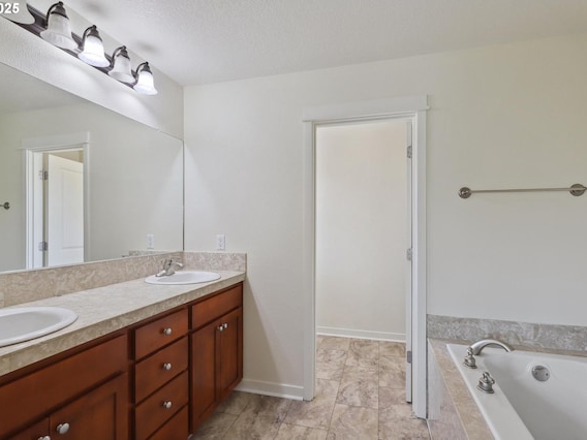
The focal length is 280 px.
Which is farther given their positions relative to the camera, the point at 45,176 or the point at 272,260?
the point at 272,260

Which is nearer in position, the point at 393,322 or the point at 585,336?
the point at 585,336

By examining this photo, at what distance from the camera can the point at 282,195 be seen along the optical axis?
6.72ft

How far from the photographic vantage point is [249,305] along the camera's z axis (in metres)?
2.11

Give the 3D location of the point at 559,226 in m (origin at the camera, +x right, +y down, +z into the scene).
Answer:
(1.55, 0.04, 1.56)

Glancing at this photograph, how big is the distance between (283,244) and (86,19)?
5.67 feet

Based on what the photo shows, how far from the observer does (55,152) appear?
1511mm

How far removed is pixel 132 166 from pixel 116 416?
148 centimetres

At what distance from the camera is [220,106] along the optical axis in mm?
2203

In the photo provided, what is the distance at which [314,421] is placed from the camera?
1.74 metres

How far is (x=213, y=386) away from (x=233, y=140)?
1.71 m

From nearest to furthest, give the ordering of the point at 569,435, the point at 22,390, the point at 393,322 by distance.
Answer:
the point at 22,390, the point at 569,435, the point at 393,322

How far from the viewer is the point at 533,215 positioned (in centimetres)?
159

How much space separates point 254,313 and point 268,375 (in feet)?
1.52

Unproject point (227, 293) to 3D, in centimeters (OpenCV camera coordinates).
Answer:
(-45, 51, 192)

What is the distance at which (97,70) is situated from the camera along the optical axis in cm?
165

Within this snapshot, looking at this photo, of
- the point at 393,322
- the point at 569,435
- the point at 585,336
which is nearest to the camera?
the point at 569,435

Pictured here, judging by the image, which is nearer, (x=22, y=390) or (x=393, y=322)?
(x=22, y=390)

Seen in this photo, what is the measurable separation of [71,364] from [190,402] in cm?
79

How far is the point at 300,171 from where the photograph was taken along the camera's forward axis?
2005mm

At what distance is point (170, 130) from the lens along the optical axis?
2.19 meters

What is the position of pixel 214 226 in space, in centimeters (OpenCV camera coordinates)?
(-62, 5, 221)

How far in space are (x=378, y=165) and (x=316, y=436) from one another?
7.84 ft
